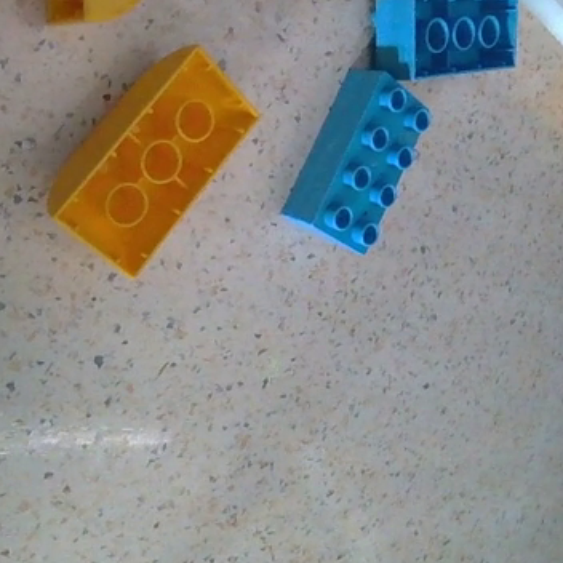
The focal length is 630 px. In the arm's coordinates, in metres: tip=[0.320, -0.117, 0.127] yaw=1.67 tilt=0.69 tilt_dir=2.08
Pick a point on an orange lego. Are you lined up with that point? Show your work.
Orange lego: at (151, 160)
Where the gripper would land if lowered vertically: (36, 241)
Error right in the picture ≈ 0.030 m
Error up in the picture ≈ 0.024 m
Picture right, in the arm's axes = (cos(yaw), sin(yaw)) = (cos(1.67), sin(1.67)) = (-0.099, 0.995)
Picture up, in the arm's axes = (-sin(yaw), cos(yaw)) = (-0.995, -0.099)
Move = error right * picture right + error up * picture up = 0.030 * (-0.099, 0.995) + 0.024 * (-0.995, -0.099) = (-0.027, 0.027) m
Goal = tip + move = (0.320, -0.117) + (-0.027, 0.027) = (0.293, -0.090) m
Distance to move = sqrt((-0.027)^2 + 0.027^2) = 0.038 m
Lined up (within 0.02 m)? 0.038 >= 0.02, so no
